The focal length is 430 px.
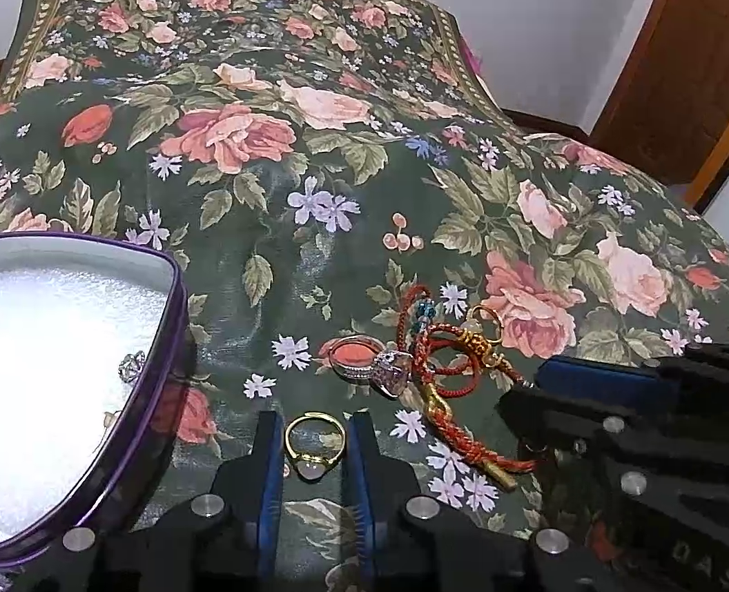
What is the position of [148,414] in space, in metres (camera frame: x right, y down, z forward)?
(-0.052, 0.028, 0.090)

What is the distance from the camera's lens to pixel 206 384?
0.126 meters

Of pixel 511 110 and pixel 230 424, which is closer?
pixel 230 424

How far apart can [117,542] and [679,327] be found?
0.235m

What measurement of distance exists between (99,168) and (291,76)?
0.466ft

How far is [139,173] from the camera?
0.158 metres

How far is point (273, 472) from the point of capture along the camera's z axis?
0.297 ft

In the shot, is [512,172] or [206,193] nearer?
[206,193]

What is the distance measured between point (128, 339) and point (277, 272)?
6.9cm

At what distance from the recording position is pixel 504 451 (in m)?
0.137

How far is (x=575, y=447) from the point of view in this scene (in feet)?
0.370

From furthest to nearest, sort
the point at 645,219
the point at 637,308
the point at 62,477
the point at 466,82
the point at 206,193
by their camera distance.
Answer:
the point at 466,82, the point at 645,219, the point at 637,308, the point at 206,193, the point at 62,477

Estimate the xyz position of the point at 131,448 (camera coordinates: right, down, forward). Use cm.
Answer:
(-5.3, 3.5, 8.3)

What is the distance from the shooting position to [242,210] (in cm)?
16.1

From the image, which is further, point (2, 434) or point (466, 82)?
point (466, 82)

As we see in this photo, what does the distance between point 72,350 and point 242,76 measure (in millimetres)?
199

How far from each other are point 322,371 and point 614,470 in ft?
0.324

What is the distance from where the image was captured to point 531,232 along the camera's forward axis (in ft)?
0.705

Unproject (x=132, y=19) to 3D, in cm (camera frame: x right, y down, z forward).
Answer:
(-29.0, -37.3, 40.9)

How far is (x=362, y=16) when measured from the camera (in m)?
0.592

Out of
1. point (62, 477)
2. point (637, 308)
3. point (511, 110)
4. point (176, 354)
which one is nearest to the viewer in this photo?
point (62, 477)

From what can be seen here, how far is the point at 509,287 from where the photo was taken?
0.195 m

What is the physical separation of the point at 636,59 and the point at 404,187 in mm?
2175
